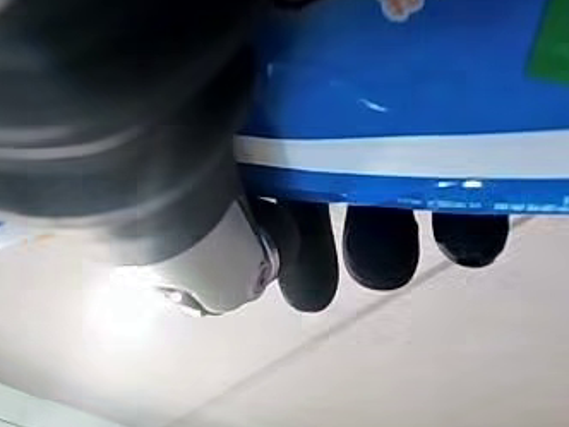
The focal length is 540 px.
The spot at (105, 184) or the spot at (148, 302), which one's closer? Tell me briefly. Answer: That's the spot at (105, 184).
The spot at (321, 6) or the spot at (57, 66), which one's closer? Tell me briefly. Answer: That's the spot at (57, 66).
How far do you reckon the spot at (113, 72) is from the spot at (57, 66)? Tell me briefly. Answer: I get 6 mm.
